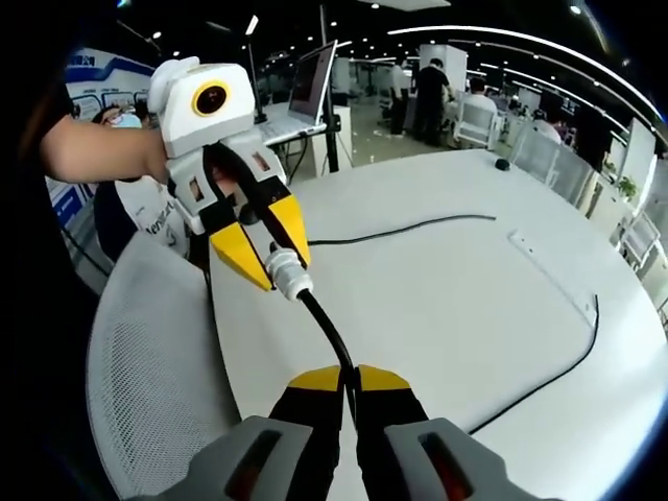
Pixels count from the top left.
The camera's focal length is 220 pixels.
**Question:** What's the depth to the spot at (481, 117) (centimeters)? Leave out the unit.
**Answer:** 170.9

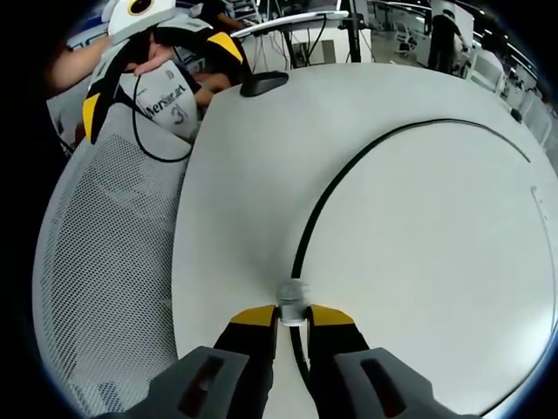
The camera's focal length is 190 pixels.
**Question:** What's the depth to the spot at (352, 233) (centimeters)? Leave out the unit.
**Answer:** 13.6

